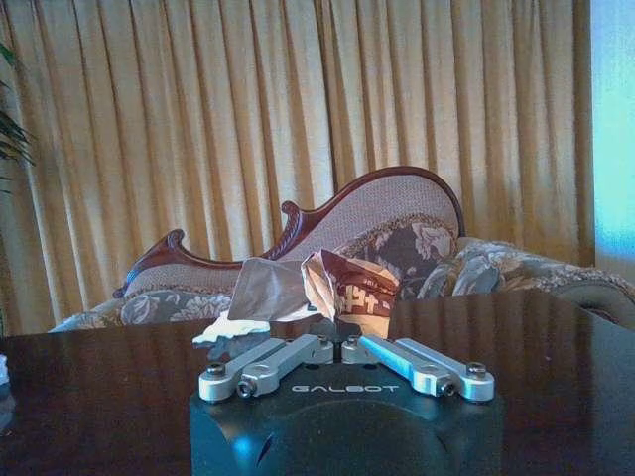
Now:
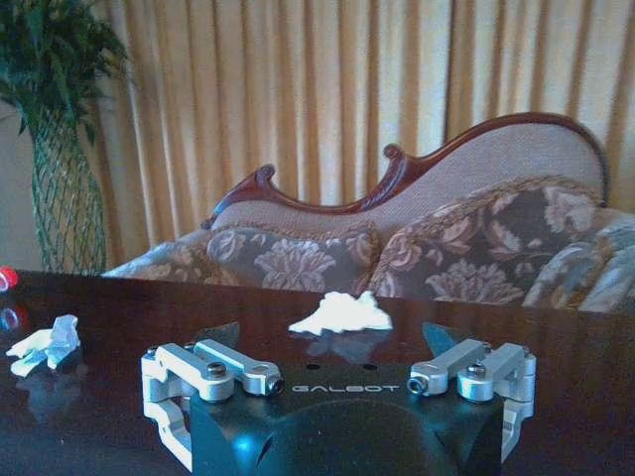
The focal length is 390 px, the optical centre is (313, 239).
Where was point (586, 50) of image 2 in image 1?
[432, 117]
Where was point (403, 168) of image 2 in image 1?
[299, 220]
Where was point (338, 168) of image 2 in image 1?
[245, 227]
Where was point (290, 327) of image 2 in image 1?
[192, 341]
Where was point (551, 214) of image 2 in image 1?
[419, 245]
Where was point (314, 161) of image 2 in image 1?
[222, 222]
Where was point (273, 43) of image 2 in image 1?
[173, 120]
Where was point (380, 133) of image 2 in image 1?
[279, 193]
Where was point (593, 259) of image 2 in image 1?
[450, 275]
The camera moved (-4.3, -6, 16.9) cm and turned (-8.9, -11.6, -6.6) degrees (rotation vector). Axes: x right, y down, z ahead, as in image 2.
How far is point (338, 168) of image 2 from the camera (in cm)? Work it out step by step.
Same point in image 1: (245, 227)
Lens distortion: small
Without the rotation = (245, 227) rotated by (8.9, 11.6, 6.6) degrees = (329, 163)
Parallax in x = 329 - 338 = -9 px, too small to triangulate
Depth ≈ 222.4 cm
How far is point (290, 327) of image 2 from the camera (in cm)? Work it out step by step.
Same point in image 1: (192, 341)
Lens distortion: small
Without the rotation = (192, 341) rotated by (8.9, 11.6, 6.6) degrees = (270, 266)
Parallax in y = 266 - 327 = -61 px
Pixels from centre = 266 - 239 = 27 px
Depth = (focal length × move down - pixels from centre × move ahead) / parallax = (390 × (-6) - 27 × 16.9) / (-61) = (-2340 - 456.3) / (-61) = -2796.3 / (-61) = 45.8 cm
